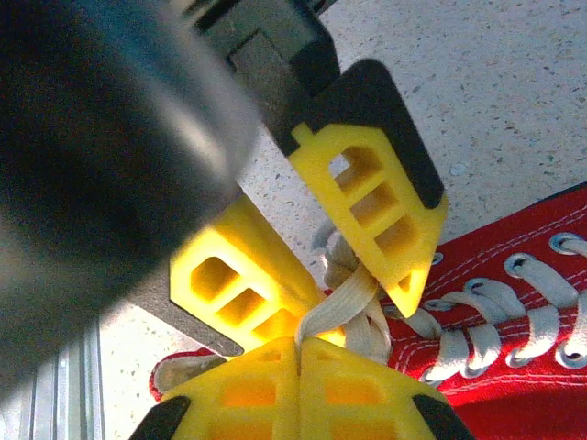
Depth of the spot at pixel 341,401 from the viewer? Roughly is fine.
~72 millimeters
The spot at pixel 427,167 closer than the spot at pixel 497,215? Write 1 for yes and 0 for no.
1
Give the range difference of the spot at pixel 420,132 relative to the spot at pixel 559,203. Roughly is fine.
~84 millimeters
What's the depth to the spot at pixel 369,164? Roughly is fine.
~82 millimeters
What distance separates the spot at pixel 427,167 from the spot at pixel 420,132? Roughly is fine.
~139 millimeters
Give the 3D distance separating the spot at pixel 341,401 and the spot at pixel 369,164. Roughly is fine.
~51 millimeters
